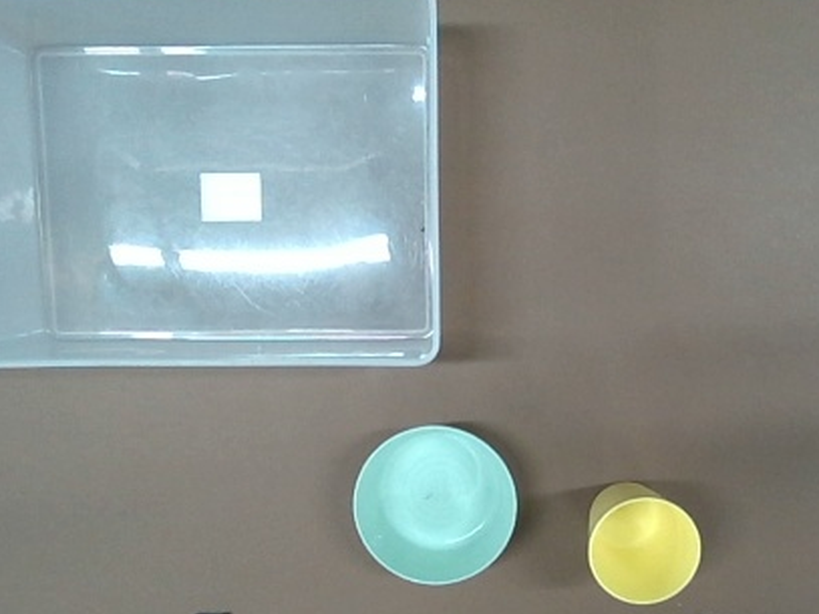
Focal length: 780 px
If the cup were slid straight up to the top edge of the photo, would it still be in the left half?
Answer: no
To reach the cup from the image centre, should the gripper move away from or towards the image's left edge?
Answer: away from
